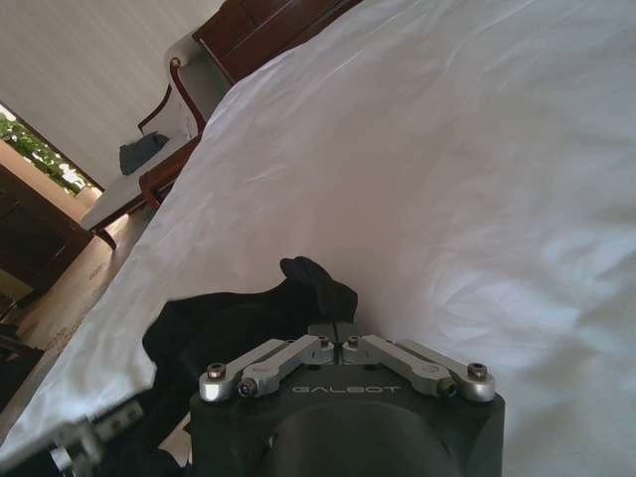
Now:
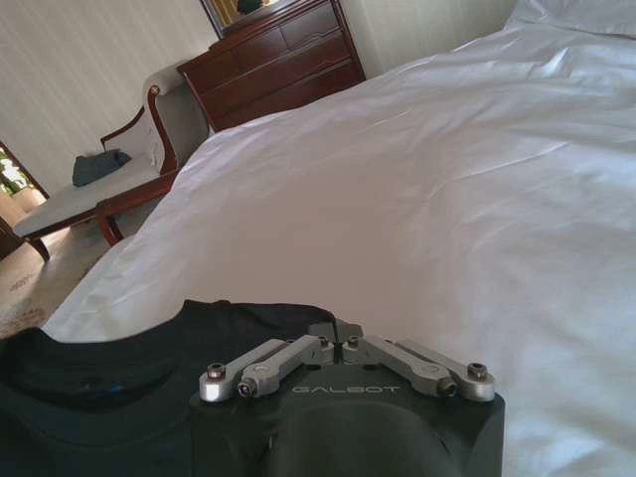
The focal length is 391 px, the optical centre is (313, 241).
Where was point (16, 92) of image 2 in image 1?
[55, 96]
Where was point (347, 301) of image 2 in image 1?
[365, 183]
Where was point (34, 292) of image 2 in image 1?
[108, 277]
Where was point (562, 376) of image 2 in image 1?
[607, 185]
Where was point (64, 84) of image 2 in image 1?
[94, 79]
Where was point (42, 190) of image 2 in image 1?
[98, 186]
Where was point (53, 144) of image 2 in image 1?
[97, 139]
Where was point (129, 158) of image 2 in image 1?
[167, 138]
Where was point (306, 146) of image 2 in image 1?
[319, 65]
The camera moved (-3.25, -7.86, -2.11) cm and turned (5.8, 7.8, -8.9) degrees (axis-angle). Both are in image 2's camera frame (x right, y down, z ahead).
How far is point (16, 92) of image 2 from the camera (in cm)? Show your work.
Match in image 1: (55, 96)
Lens distortion: small
Corrected for the turn = (55, 96) rotated by (-5.8, -7.8, 8.9) degrees = (9, 83)
Parallax in y = 83 - 92 = -9 px, too small to triangulate
Depth ≈ 327.5 cm
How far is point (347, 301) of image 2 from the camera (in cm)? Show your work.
Match in image 1: (365, 183)
Lens distortion: small
Corrected for the turn = (365, 183) rotated by (-5.8, -7.8, 8.9) degrees = (317, 228)
Parallax in y = 228 - 301 = -73 px
Pixels from centre = 228 - 241 = -13 px
Depth = (focal length · move down - pixels from centre · move ahead) / parallax = (391 · (-7.86) - (-13) · (-2.11)) / (-73) = (-3073.26 - 27.43) / (-73) = -3100.69 / (-73) = 42.5 cm
